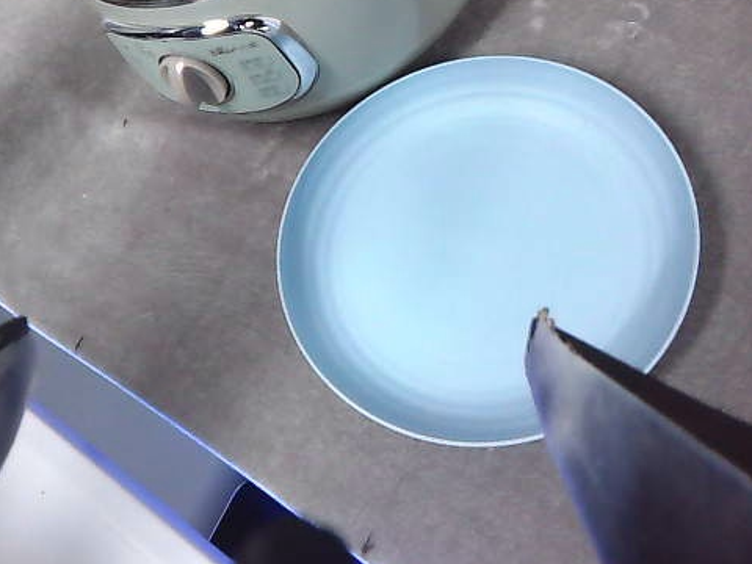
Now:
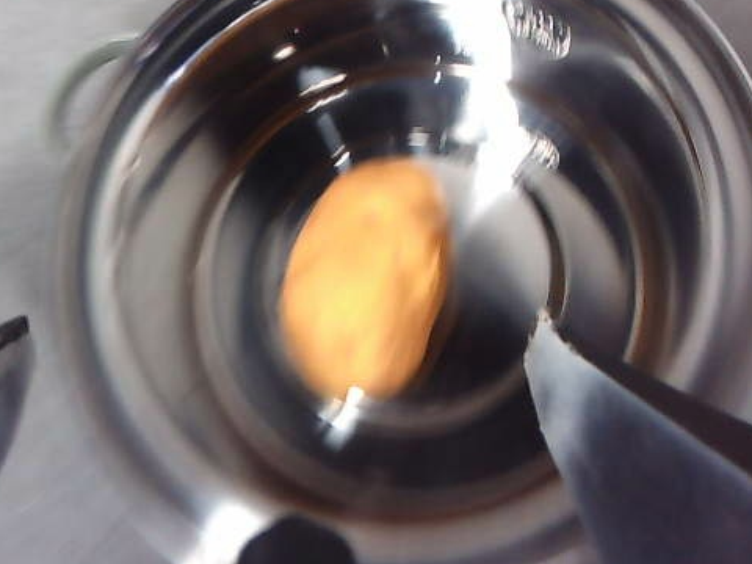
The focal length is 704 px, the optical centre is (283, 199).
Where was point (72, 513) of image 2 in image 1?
[110, 193]
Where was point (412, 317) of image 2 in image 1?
out of view
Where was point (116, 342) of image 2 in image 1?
out of view
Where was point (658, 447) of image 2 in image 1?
on the gripper
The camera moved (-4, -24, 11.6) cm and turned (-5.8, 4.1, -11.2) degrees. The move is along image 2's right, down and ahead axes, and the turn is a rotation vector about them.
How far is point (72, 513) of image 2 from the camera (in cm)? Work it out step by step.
Match in image 1: (110, 193)
Lens distortion: small
Corrected for the turn = (110, 193) rotated by (5.8, -4.1, 11.2) degrees = (66, 81)
Disparity in y = 81 - 513 = -432 px
Pixels from centre = 81 - 199 = -118 px
Depth = (focal length * move down - pixels from centre * move ahead) / disparity = (704 * (-24) - (-118) * 11.6) / (-432) = (-16896 - (-1368.8)) / (-432) = -15527.2 / (-432) = 35.9 cm
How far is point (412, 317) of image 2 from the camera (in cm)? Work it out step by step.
Match in image 1: out of view, so can't triangulate
Estimated depth ≈ 25.2 cm
